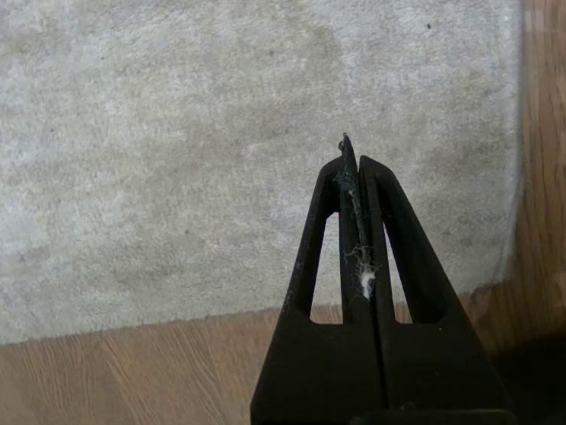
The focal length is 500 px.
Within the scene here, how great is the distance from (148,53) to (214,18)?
6.8cm

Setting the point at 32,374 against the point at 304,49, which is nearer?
the point at 304,49

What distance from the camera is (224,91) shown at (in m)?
0.45

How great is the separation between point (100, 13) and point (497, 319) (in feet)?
1.69

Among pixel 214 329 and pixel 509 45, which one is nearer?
pixel 509 45

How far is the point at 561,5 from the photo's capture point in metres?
0.41

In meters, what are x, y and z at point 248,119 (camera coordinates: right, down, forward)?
(-0.033, -0.088, 0.463)

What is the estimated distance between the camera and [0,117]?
1.589 ft

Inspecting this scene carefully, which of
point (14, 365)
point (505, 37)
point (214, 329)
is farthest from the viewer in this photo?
point (14, 365)

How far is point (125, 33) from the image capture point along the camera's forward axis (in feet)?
1.44

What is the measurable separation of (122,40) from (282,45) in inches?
5.63

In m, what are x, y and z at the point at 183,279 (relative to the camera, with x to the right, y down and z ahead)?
(-0.108, 0.073, 0.548)

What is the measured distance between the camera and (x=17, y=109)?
0.48 m

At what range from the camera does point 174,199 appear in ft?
1.66

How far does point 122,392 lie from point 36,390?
0.367ft

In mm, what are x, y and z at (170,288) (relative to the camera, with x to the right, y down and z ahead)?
(-124, 83, 555)

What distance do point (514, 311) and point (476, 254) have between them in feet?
0.36

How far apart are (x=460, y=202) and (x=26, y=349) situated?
21.29 inches

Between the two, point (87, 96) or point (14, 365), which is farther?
point (14, 365)

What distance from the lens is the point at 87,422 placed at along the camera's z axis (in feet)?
2.20

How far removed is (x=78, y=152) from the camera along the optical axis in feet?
1.61

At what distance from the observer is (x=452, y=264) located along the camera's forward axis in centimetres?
49.3

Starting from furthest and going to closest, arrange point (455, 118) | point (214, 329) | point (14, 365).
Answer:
point (14, 365) > point (214, 329) > point (455, 118)
